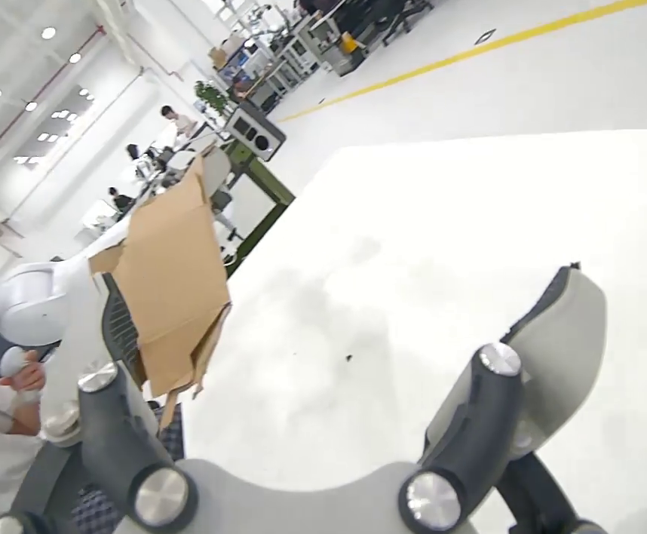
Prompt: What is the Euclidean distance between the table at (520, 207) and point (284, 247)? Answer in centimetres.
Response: About 46.2 cm, straight-line.

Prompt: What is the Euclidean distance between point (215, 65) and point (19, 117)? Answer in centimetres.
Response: About 334.8 cm, straight-line.

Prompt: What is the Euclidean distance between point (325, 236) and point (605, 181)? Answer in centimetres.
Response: About 40.6 cm, straight-line.

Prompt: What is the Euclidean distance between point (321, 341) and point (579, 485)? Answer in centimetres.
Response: About 29.8 cm, straight-line.

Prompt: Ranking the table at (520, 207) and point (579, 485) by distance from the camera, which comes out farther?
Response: The table at (520, 207).

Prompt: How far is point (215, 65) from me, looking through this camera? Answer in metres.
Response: Roughly 4.640 m.

